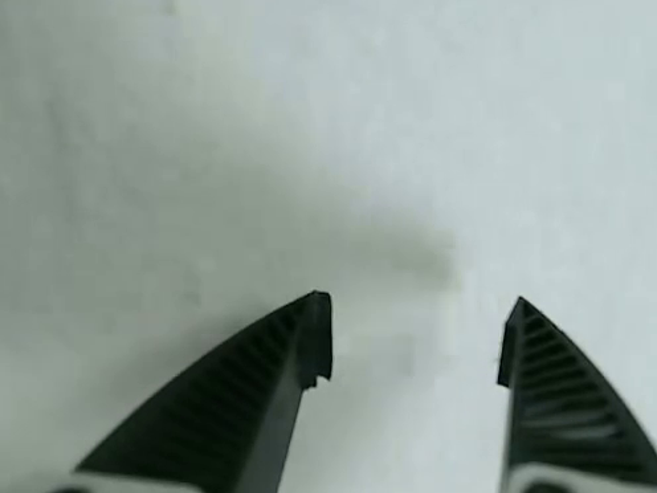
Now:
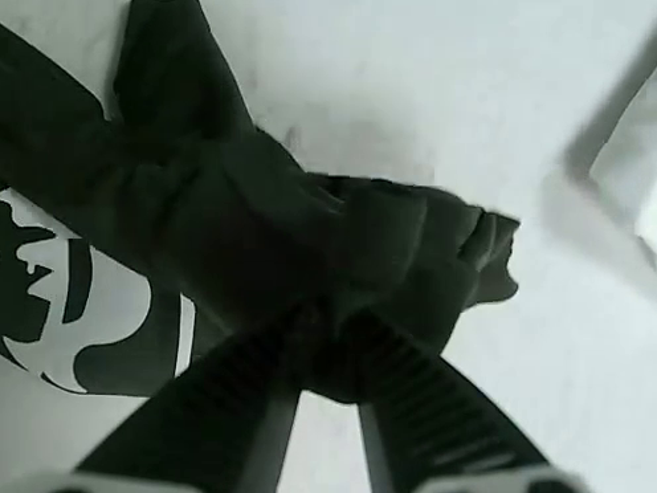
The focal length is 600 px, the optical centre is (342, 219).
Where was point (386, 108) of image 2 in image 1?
out of view
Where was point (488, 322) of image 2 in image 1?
[443, 60]
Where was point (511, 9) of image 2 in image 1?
out of view
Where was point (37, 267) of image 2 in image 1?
out of view
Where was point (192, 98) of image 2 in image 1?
out of view
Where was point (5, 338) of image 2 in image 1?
out of view
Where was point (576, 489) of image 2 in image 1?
on the gripper
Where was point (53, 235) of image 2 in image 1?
out of view
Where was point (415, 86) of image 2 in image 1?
out of view
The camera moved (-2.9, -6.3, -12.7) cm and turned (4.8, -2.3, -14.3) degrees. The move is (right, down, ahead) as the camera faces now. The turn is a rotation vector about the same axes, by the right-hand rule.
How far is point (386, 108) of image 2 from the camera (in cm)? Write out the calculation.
Same point in image 1: out of view, so can't triangulate
Estimated depth ≈ 26.3 cm
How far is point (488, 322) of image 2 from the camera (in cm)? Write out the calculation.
Same point in image 1: (443, 60)
Lens distortion: small
Corrected for the turn = (443, 60) rotated by (-4.8, 2.3, 14.3) degrees = (496, 143)
Disparity in y = 143 − 322 = -179 px
Pixels from centre = 143 − 219 = -76 px
Depth = (focal length × move down − pixels from centre × move ahead) / disparity = (600 × (-6.3) − (-76) × (-12.7)) / (-179) = (-3780 − 965.2) / (-179) = -4745.2 / (-179) = 26.5 cm
